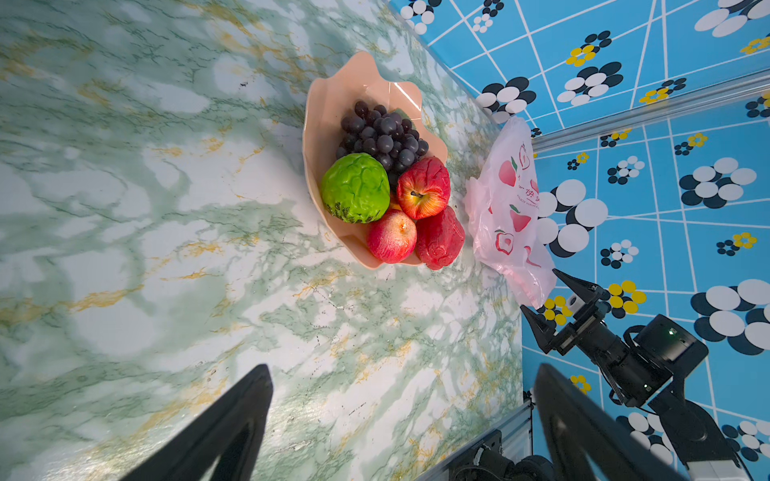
Measured from the fingertips, the peach bowl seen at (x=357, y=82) is 32.9 cm away.
Depth aside, aligning with the bumpy green fruit seen at (x=354, y=184) needs a move of 4.4 cm left and 0.0 cm up.
Straight-line range from the fingertips to the bumpy red fruit seen at (x=439, y=229): 25.7 cm.
Along where the gripper points, the separation between its tips and the bumpy green fruit seen at (x=354, y=184) is 19.4 cm.
